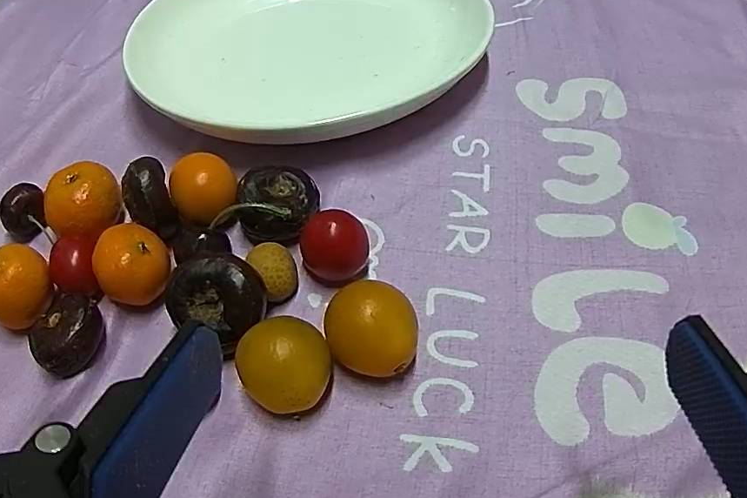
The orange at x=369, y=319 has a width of 3.5 cm.
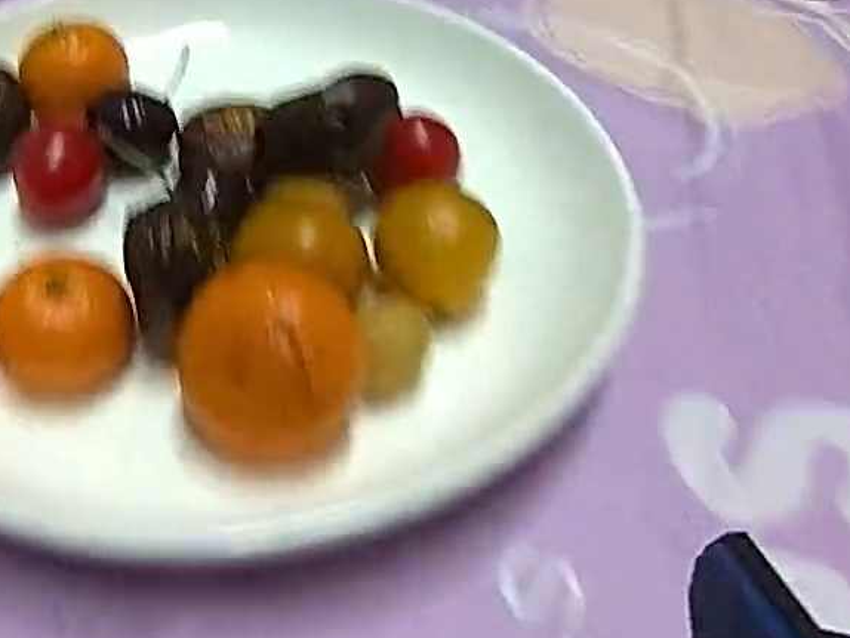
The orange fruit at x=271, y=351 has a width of 4.3 cm.
